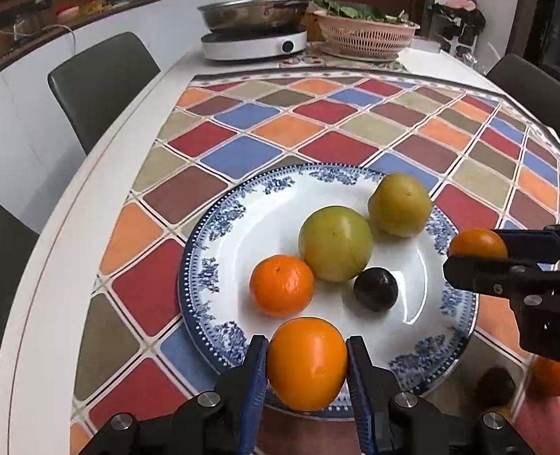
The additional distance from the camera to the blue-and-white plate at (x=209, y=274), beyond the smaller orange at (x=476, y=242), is seven centimetres.
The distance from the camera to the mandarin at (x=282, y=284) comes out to seventeen centimetres.
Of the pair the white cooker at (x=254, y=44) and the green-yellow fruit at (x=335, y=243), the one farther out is the white cooker.
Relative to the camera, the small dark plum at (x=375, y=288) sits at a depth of seventeen centimetres.
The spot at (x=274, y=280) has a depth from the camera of seventeen centimetres.
